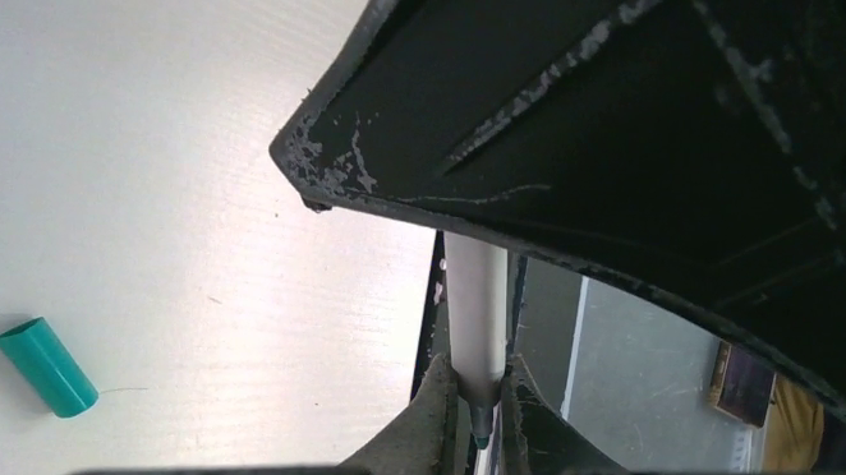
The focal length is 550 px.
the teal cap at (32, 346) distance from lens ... 16cm
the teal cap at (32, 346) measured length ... 3cm
